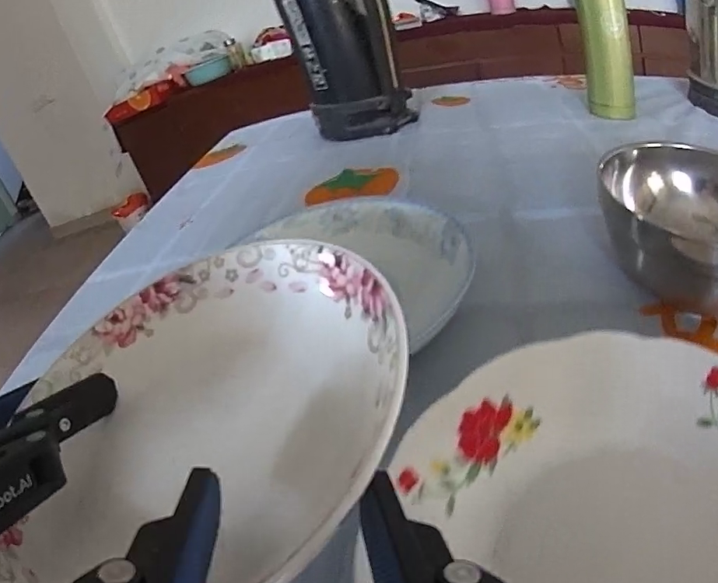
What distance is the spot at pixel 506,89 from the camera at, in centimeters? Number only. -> 62.0
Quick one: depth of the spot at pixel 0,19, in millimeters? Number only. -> 2345
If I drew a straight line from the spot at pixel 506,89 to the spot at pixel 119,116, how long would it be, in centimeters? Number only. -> 240.6
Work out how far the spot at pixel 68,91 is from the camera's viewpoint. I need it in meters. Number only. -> 2.706
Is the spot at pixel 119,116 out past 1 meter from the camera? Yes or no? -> yes
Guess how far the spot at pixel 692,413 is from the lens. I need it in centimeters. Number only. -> 15.3
